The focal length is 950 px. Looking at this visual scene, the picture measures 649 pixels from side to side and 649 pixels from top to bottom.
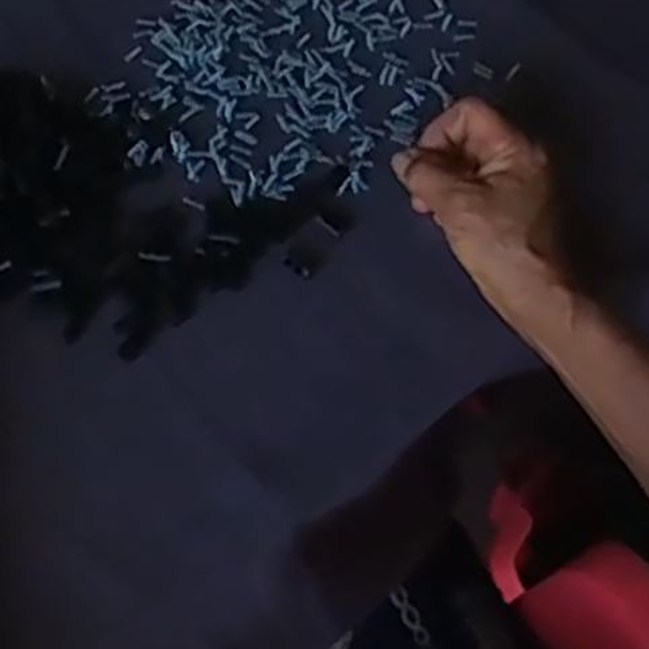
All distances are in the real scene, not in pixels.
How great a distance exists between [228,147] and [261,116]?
0.033m

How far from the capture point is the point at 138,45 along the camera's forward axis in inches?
22.82

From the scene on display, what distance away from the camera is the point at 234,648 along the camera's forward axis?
432 millimetres

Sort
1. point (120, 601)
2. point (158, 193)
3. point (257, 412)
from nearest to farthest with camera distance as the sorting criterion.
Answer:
point (120, 601) → point (257, 412) → point (158, 193)

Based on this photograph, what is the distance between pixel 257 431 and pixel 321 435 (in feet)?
0.098

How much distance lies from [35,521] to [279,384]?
0.429ft

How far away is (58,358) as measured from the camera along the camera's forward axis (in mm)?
455

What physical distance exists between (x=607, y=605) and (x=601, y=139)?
316mm

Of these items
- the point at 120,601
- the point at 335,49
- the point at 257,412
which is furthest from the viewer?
the point at 335,49

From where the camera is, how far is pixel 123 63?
1.866 ft

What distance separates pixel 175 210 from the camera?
515 millimetres

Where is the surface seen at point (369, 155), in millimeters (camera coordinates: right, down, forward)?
(27, -99, 556)

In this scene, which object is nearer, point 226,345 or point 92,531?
point 92,531

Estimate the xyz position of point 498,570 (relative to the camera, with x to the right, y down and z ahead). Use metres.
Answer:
(0.167, 0.235, 0.983)

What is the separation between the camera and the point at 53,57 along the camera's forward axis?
0.565 m

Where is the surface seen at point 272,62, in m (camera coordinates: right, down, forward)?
(-0.032, -0.166, 0.587)

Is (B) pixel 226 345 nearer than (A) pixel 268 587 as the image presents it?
No

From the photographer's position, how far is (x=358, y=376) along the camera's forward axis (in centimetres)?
47.8

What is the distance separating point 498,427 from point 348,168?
362mm

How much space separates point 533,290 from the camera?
47.4cm

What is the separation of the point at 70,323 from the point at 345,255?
151mm

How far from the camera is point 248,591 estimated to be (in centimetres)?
43.2

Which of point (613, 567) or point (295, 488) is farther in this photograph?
point (613, 567)
